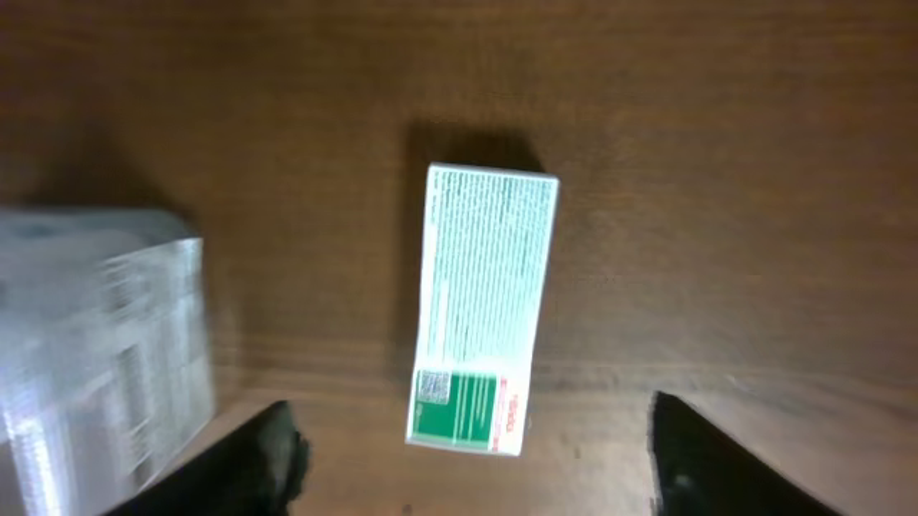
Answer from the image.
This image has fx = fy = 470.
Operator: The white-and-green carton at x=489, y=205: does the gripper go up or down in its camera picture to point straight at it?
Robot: Up.
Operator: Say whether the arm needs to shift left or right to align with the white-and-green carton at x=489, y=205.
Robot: Right.
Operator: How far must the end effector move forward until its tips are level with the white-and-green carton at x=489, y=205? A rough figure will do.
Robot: 10 centimetres.
